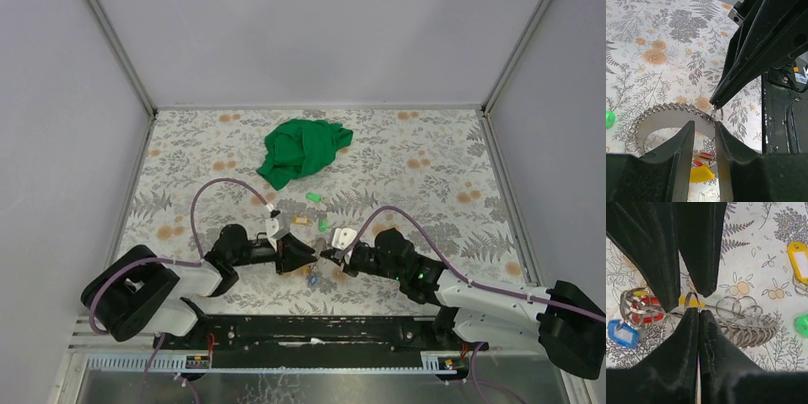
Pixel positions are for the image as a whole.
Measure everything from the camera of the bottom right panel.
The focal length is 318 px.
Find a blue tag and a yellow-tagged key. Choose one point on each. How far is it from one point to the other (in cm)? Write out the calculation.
Blue tag: at (621, 333), depth ~ 25.4 cm
Yellow-tagged key: at (802, 265), depth ~ 31.3 cm
Gap across the image ~ 17.4 cm
Depth gap = 31.3 - 25.4 = 5.9 cm
Total distance = sqrt(gap across the image**2 + depth gap**2) = sqrt(17.4**2 + 5.9**2) = 18.4 cm
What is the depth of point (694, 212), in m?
0.159
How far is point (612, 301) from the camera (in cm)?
26.6
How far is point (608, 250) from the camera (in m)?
0.283
